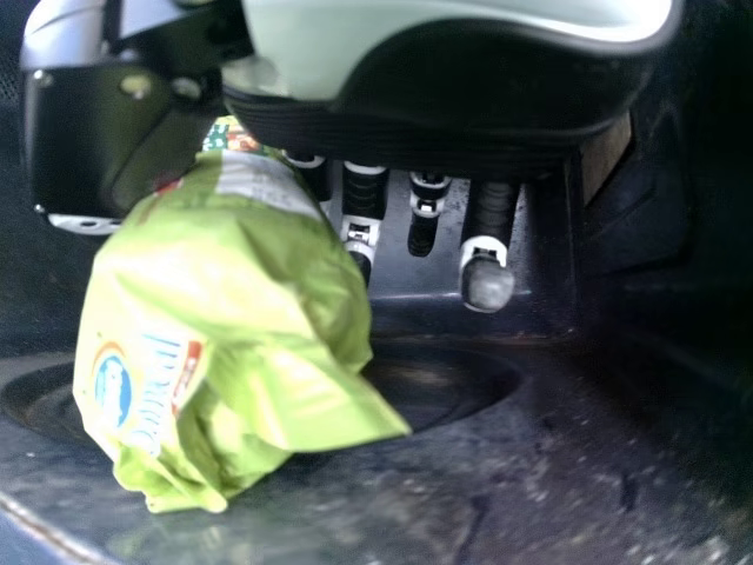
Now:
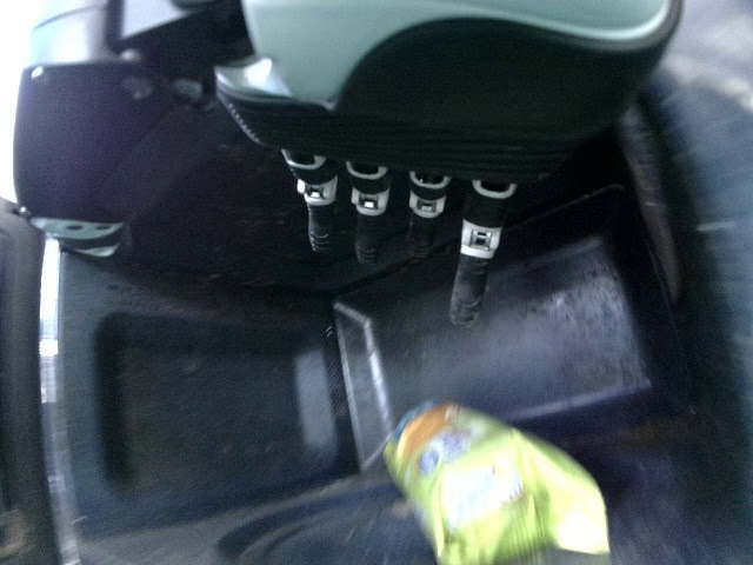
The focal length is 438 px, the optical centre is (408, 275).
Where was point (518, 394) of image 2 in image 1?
[417, 276]
